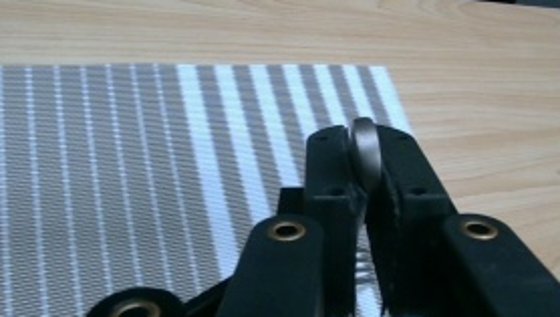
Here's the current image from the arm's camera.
What's the z-distance of the fork @ 365,152 from the camera? Reply in plain English. -> Somewhere near 9.3 cm.
depth of the surface at 303,128
Reply in plain English. -> Close to 27.8 cm.
Nearer to camera: the surface at 87,287, or the surface at 389,61? Reply in plain English. -> That would be the surface at 87,287.
Which is nearer to us in this shot, the surface at 508,33 or the surface at 85,257? Reply in plain English. -> That would be the surface at 85,257.
Tell me the distance from the viewpoint to the surface at 198,196. Reply in plain English. -> The camera is 23.8 cm from the surface at 198,196.
how far is it the fork @ 365,152 to the surface at 87,287
Reply in plain English. -> ~16.4 cm
How far away does the surface at 270,71 sit from the point where this was shot? Reply in plain English. -> I'd say 29.3 cm.
